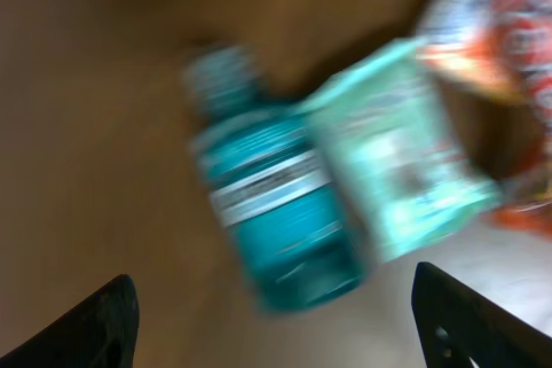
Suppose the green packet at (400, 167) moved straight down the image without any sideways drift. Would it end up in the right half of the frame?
Yes
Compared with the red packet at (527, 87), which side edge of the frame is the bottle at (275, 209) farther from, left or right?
Right
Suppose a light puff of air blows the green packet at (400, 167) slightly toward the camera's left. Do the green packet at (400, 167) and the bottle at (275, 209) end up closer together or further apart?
Closer together
